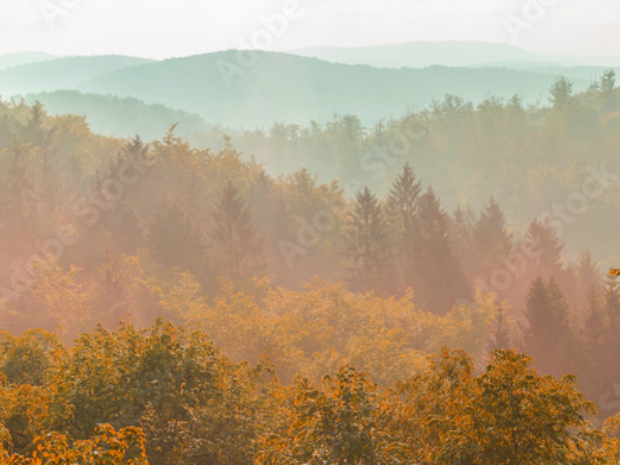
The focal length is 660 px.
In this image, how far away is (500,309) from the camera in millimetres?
45606

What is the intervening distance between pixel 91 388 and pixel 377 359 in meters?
23.6

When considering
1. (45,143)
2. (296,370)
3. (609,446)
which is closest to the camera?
(609,446)

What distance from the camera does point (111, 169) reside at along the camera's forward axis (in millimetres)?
69456

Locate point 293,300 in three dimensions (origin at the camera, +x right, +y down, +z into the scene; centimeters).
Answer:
(-101, 546, 5386)

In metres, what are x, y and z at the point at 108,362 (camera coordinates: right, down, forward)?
(-5.75, 3.84, 21.02)

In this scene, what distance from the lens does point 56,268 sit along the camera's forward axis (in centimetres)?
5165

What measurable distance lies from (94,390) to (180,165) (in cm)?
6145

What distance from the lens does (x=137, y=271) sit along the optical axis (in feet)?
190

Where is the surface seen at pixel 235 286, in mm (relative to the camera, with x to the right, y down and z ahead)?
(-6297, 4888, 61586)

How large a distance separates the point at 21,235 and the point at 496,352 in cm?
5232

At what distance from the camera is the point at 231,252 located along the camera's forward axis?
66.2 m

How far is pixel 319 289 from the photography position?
55.0m

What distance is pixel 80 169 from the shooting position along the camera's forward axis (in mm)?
83379

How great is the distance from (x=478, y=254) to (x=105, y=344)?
53.9 m

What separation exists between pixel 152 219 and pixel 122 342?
46.5 metres

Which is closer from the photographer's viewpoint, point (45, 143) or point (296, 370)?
point (296, 370)

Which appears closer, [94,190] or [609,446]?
[609,446]

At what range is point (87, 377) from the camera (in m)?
21.0

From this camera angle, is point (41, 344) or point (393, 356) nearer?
point (41, 344)

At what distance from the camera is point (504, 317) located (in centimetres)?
4323

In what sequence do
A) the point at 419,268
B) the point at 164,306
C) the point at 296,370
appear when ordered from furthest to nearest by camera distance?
the point at 419,268 > the point at 164,306 > the point at 296,370

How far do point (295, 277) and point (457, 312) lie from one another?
76.1 ft
